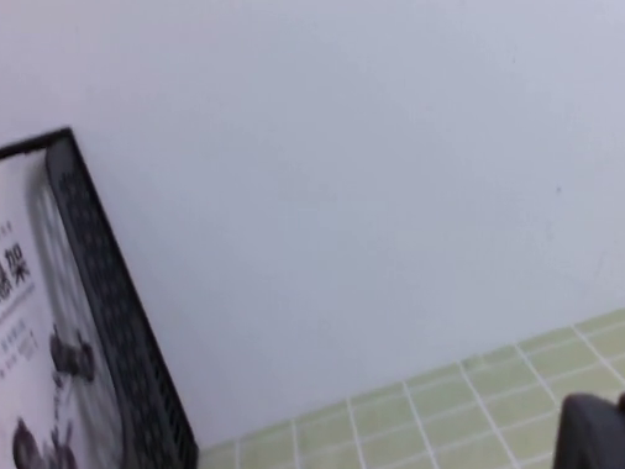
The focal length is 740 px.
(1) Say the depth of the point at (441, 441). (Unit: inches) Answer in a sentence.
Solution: From the viewpoint of this photo, the point at (441, 441) is 20.5 in away.
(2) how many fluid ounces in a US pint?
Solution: A US pint is 16 US fluid ounces.
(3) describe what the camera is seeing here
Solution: A plain pale blue-grey area fills most of the view, with a light green gridded surface below it, a black-edged object with white printed material on the left, and a dark blurry shape in the bottom right corner.
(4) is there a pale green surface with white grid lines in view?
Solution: Yes, a pale green surface with white grid lines runs along the bottom of the photo.
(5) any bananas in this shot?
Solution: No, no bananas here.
